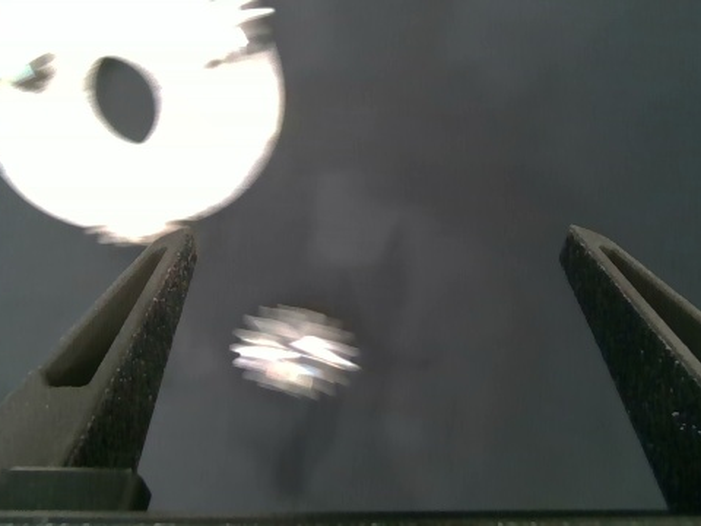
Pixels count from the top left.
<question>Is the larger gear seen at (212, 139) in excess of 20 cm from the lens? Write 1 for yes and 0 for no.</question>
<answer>1</answer>
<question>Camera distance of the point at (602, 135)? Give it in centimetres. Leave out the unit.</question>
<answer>27.5</answer>
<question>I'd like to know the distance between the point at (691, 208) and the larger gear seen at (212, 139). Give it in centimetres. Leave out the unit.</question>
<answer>28.4</answer>
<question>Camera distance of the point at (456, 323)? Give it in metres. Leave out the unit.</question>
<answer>0.291</answer>
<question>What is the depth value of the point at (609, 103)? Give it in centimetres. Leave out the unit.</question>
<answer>27.1</answer>
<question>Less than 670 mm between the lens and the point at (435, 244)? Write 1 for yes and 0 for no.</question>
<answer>1</answer>
